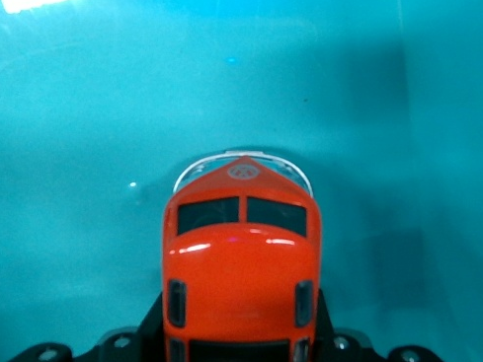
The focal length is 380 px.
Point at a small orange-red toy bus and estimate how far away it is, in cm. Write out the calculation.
Pixel: (243, 222)
Opposite edges: (163, 277), (318, 277)
Size in the image = 318 - 163 = 155 px
Actual size: about 4.4 cm
Depth = focal length * actual size / size in the image = 380 * 4.4 / 155 = 10.8 cm
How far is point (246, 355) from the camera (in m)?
0.108
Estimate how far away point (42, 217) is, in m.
0.162
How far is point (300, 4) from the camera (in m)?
0.142
